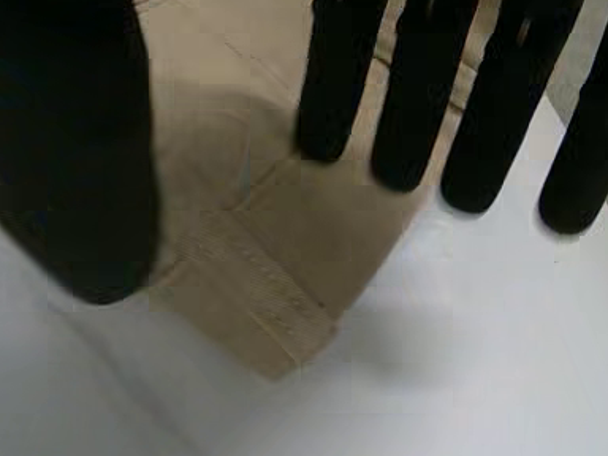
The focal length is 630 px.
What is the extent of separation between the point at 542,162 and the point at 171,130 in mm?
335

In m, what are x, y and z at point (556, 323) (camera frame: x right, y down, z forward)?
(0.128, 0.048, 0.304)

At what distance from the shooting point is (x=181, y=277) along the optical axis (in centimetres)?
15.4

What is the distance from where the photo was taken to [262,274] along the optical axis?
17.4 centimetres

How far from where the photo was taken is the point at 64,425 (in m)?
0.12

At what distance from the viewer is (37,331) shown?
123 millimetres

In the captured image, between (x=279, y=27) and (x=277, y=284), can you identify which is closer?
(x=277, y=284)

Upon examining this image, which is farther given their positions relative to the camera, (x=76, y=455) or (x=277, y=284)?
(x=277, y=284)

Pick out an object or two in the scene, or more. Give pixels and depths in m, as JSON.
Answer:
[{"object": "shorts", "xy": [241, 216], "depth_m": 0.182}]

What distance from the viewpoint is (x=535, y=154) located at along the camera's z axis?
0.45 meters

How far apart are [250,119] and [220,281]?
0.07m

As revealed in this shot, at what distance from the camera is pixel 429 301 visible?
0.23 m

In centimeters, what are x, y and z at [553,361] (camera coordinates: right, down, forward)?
(11.5, 6.1, 27.6)

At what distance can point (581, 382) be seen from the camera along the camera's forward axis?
0.29 m

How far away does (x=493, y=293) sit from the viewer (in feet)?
0.89

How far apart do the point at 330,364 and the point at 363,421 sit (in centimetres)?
1.8

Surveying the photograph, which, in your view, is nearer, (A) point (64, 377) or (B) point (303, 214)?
(A) point (64, 377)

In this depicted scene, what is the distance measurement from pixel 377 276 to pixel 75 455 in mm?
123
